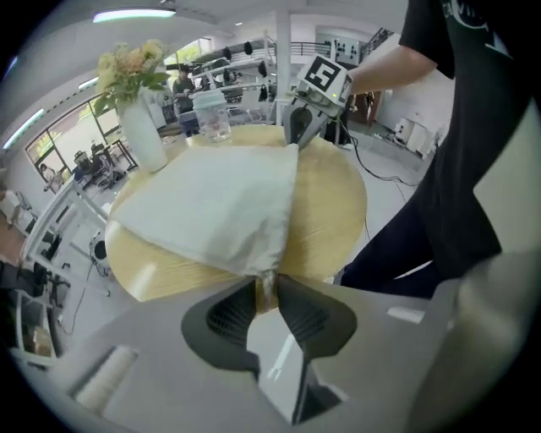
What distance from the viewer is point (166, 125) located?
12.995 feet

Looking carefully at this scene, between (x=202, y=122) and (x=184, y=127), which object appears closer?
(x=202, y=122)

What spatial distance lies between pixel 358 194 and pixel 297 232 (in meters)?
0.133

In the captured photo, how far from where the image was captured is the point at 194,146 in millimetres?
317

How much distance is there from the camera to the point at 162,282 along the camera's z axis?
0.299 ft

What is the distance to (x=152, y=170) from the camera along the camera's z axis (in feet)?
0.822

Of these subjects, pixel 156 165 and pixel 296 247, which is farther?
pixel 156 165

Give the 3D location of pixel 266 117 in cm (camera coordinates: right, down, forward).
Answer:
(0.0, -211.8, 241.0)

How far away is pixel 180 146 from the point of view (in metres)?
0.340

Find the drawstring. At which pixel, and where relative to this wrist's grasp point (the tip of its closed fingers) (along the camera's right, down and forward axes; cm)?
(268,280), offset (-0.7, 0.6, -0.5)

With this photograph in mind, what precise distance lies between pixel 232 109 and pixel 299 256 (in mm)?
3058

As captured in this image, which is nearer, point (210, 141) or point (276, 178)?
point (276, 178)

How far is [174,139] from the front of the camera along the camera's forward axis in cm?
301.2

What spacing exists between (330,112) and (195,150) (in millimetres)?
334

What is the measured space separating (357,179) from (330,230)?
0.142 m

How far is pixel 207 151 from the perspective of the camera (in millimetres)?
272

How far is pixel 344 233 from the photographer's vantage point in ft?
0.442

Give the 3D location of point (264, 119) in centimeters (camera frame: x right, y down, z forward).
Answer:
(-5.6, -209.1, 246.5)
